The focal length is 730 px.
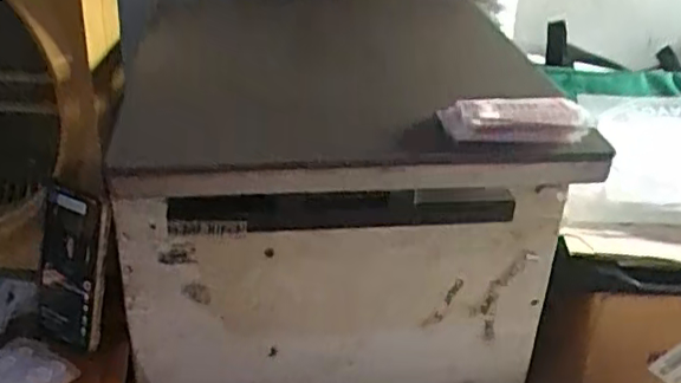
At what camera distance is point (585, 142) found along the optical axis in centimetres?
55.7

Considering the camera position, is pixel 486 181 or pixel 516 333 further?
pixel 516 333

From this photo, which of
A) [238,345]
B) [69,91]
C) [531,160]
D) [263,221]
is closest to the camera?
[531,160]

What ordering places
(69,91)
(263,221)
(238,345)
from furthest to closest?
(238,345) → (69,91) → (263,221)

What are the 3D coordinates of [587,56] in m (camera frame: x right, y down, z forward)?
(0.452, -0.248, 1.330)

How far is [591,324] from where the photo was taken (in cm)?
84.2

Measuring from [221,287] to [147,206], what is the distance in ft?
0.506

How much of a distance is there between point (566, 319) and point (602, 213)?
0.473 ft

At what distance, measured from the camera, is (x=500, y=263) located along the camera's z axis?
755 millimetres

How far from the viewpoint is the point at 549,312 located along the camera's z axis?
0.816 meters

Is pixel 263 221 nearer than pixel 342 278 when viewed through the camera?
Yes

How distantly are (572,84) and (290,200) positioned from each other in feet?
2.285

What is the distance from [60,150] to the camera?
0.727 metres

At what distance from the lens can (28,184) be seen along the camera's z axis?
764 millimetres

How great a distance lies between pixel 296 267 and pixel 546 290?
0.901 ft

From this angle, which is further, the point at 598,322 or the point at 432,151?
the point at 598,322

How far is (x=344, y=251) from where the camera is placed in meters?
0.733

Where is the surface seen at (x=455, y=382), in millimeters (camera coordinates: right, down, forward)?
(136, 225, 856)

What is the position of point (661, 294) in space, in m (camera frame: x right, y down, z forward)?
(0.366, 0.118, 0.828)

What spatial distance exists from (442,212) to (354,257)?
118 mm

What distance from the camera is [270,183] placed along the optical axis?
54.3cm

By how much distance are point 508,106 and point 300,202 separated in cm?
18.3

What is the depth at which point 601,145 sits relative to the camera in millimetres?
548
